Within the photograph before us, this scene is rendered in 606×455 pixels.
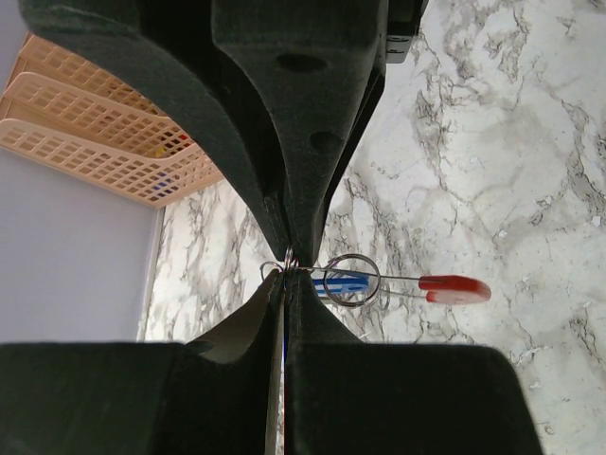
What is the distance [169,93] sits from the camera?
7.2 cm

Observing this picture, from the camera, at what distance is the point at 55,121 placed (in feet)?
1.922

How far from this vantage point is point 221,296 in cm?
52.9

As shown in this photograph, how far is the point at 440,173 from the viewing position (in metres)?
0.384

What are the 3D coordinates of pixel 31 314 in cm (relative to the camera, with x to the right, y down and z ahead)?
(-39.2, 11.6, 52.4)

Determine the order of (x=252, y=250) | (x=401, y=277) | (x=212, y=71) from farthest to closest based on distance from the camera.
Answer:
(x=252, y=250)
(x=401, y=277)
(x=212, y=71)

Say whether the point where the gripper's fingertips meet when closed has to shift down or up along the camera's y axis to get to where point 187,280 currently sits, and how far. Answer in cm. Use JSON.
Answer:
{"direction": "down", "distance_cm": 5.7}

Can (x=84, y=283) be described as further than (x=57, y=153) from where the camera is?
Yes

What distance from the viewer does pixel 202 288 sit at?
0.560m

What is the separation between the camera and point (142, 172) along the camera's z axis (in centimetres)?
59.6

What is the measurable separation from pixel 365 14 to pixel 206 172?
58.2 cm

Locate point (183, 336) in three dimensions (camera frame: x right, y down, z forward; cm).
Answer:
(-18.4, 15.5, 55.1)

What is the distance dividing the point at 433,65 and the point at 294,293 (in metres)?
0.411

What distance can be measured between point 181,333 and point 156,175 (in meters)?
0.255

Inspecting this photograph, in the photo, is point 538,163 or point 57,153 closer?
point 538,163

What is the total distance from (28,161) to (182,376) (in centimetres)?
68.2

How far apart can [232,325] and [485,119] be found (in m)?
0.372

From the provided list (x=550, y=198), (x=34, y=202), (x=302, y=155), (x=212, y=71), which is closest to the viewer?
(x=212, y=71)

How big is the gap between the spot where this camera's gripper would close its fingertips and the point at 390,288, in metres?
0.251

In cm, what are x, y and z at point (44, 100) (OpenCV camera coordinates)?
(-39.3, -19.8, 54.9)

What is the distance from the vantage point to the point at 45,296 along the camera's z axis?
0.542m

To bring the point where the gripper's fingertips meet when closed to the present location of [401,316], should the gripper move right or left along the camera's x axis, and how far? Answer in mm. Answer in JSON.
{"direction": "right", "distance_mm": 100}

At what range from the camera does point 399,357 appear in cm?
3.3

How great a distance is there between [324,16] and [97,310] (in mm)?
668

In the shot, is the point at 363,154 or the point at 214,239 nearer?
the point at 363,154

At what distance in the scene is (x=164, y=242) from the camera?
66.4 centimetres

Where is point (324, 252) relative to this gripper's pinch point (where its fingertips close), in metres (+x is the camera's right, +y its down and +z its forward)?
(0.028, 0.005, 0.293)
